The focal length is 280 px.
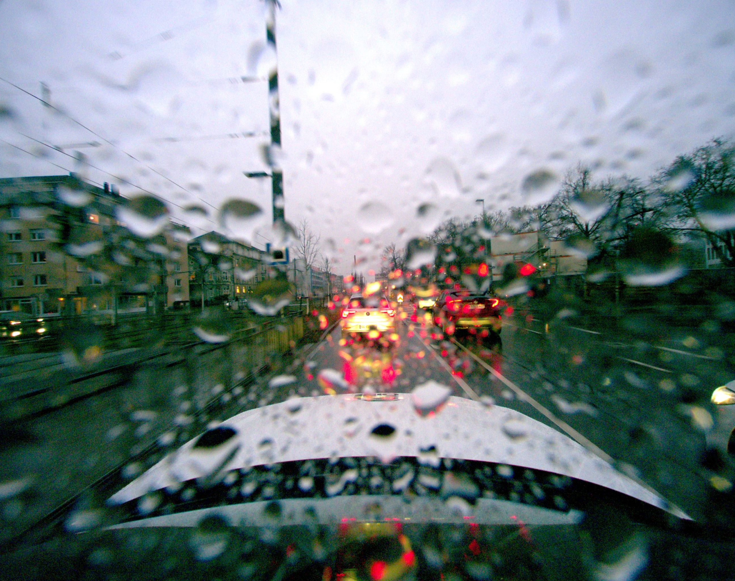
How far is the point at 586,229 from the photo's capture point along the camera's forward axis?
23.5 m

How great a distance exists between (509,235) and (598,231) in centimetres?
1821

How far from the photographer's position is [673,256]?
2040cm

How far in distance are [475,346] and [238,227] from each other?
7.20 metres

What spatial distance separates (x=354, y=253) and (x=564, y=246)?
51.8m

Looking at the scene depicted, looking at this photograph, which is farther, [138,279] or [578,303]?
[138,279]

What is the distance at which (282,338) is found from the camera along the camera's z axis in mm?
6800

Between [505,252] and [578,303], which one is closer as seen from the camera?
[578,303]

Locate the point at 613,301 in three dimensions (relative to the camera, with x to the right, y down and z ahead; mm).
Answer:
(17582, 891, 20098)

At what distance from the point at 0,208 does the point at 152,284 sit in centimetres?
1729

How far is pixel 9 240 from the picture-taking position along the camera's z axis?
110ft

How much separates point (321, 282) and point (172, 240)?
181 feet

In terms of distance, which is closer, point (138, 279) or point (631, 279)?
point (631, 279)

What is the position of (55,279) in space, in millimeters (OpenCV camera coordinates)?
(-38638, -1092, 33464)

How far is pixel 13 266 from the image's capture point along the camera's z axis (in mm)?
33535

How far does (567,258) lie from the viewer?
46.8m

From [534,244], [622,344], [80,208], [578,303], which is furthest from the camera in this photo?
[534,244]

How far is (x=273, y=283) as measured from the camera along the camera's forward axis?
133 ft

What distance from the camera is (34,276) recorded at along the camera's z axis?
31106mm

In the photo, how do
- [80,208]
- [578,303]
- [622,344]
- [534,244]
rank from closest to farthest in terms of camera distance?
[80,208]
[622,344]
[578,303]
[534,244]

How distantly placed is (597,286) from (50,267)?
55859mm

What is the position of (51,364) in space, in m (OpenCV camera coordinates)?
(-7.93, 1.85, 6.79)

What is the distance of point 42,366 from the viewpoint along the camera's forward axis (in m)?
6.66
